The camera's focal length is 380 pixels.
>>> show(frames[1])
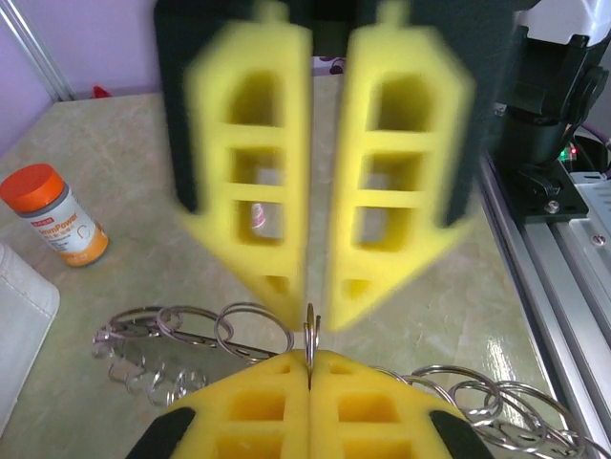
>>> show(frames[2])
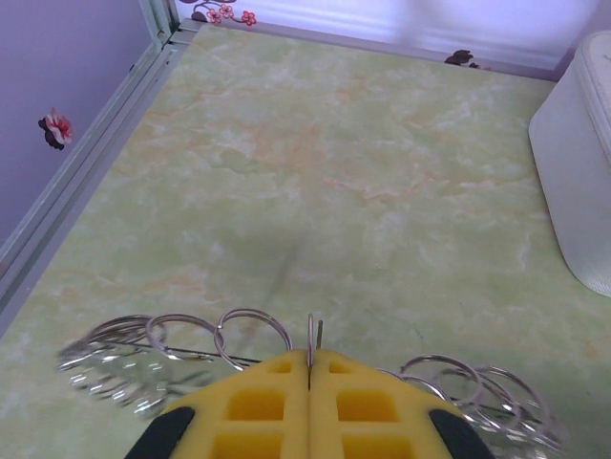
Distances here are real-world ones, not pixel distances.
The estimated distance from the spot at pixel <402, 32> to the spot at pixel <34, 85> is 16.5 inches.
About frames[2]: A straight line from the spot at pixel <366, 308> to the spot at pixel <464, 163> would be 7.5 inches long.
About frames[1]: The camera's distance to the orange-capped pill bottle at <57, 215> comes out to 14.4 inches.
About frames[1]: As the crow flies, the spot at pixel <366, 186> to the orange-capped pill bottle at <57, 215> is 15.3 inches.
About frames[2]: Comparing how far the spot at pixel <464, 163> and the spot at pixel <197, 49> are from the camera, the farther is the spot at pixel <197, 49>.
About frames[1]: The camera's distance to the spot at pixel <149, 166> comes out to 21.1 inches.
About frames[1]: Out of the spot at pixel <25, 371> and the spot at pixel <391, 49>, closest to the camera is the spot at pixel <391, 49>.
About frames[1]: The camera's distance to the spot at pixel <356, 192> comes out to 2.7 inches.
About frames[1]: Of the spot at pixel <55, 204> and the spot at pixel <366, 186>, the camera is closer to the spot at pixel <366, 186>.
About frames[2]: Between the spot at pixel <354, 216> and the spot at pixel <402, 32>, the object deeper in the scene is the spot at pixel <402, 32>.
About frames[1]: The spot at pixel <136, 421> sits 11.7 inches from the camera.
